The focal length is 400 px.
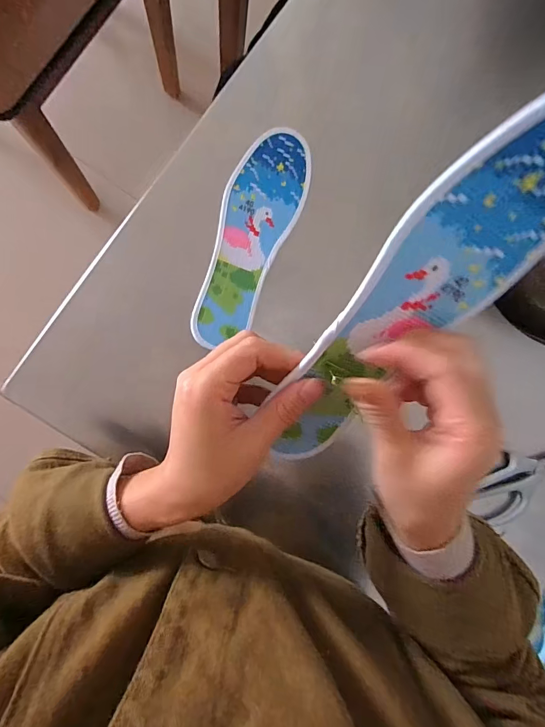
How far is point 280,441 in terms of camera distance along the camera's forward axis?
26.6cm

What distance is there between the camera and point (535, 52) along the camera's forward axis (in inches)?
26.91

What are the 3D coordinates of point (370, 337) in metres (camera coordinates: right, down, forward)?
(0.055, -0.014, 0.227)

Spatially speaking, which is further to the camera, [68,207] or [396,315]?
[68,207]

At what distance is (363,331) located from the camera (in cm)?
22.4

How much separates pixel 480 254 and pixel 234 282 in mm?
261

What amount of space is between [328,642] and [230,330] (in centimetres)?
27.7

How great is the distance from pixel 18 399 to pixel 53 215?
3.667 ft

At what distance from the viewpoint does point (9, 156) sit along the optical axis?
3.677ft

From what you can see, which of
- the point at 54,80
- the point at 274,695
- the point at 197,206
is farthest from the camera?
the point at 54,80

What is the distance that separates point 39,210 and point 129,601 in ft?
4.455

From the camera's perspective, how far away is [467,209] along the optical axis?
18.0cm

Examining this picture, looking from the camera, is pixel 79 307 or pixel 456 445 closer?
pixel 456 445

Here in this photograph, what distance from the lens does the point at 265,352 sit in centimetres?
22.6

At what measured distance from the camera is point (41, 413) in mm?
404

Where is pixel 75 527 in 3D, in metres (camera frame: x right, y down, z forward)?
(-0.121, 0.100, 0.245)

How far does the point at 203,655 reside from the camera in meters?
0.207

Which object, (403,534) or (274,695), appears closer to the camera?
(274,695)

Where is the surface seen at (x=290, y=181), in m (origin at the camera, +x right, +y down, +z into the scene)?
(0.019, -0.192, 0.424)

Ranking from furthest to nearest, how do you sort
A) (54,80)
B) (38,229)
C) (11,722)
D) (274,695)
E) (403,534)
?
(38,229), (54,80), (403,534), (274,695), (11,722)

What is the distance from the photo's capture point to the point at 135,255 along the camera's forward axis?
0.445m

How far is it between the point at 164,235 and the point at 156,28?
2.145ft

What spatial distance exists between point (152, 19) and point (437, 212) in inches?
36.59
